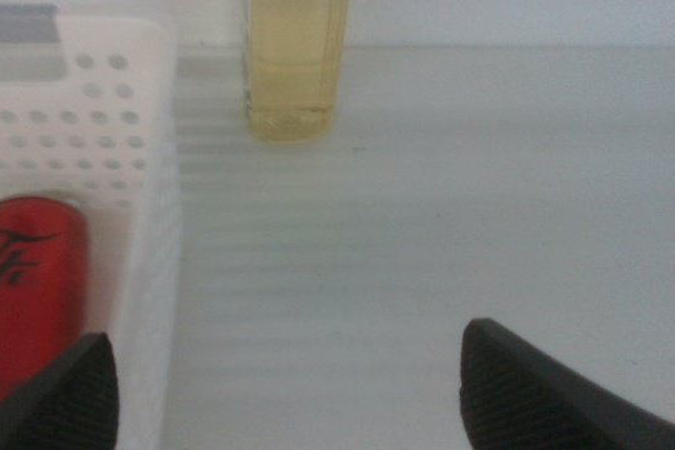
Looking at the bottle located at [295, 26] and the holey white basket located at [23, 88], the one lying closer to the gripper's fingertips is the holey white basket.
The red can located at [20, 326] is, relative to the gripper in this image, on the left.
the on-screen vertical direction for getting the bottle located at [295, 26] to the red can located at [20, 326] is down
